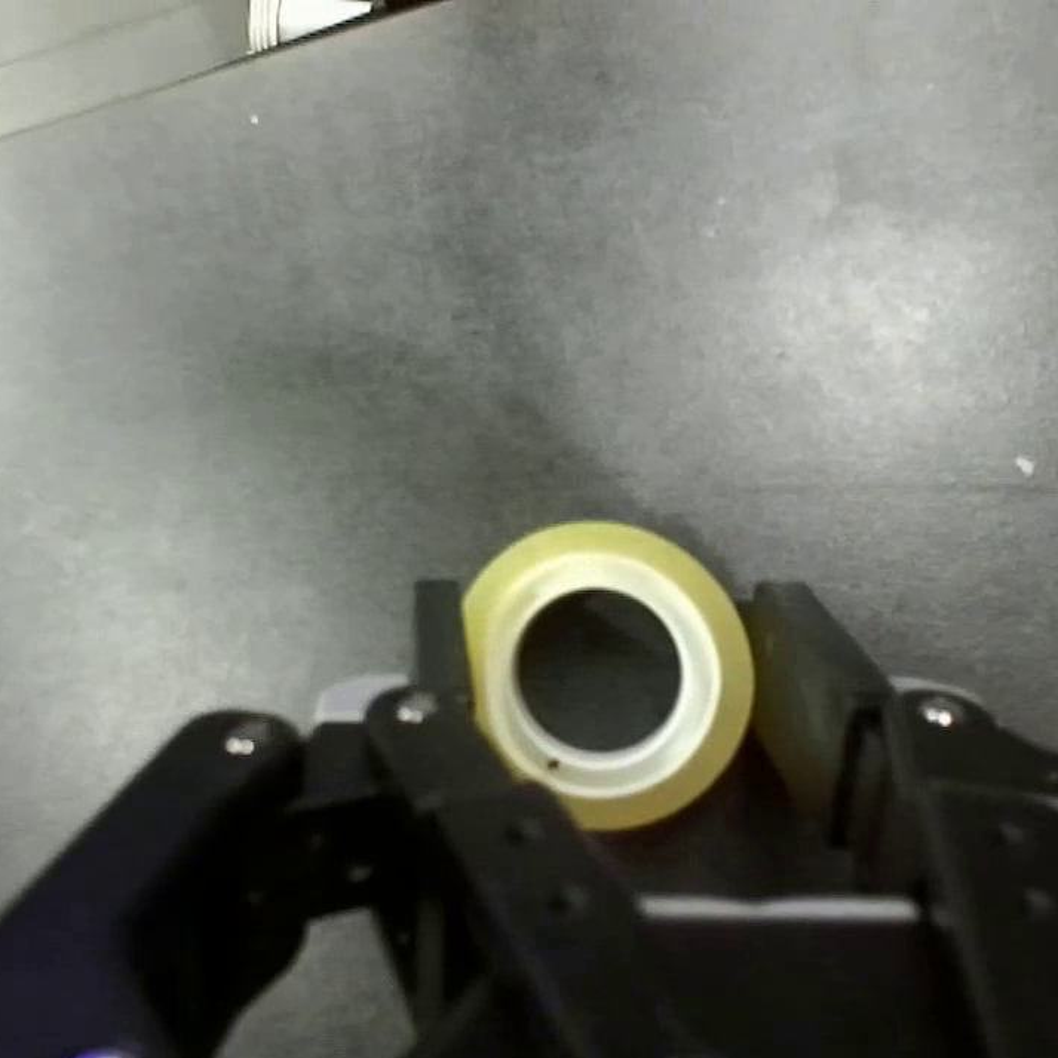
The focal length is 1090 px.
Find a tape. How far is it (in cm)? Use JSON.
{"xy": [625, 788], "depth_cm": 16.1}
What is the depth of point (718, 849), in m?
0.17
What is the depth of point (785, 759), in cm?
15.5
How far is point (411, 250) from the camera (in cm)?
19.0
